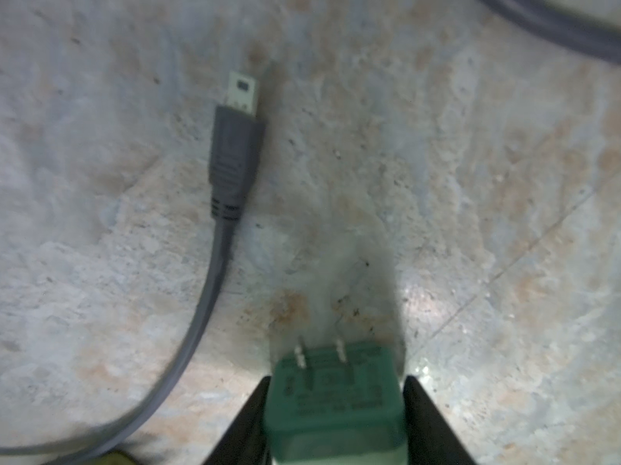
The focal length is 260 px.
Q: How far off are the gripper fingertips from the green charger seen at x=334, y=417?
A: The gap from the gripper tips to the green charger seen at x=334, y=417 is around 2.6 centimetres.
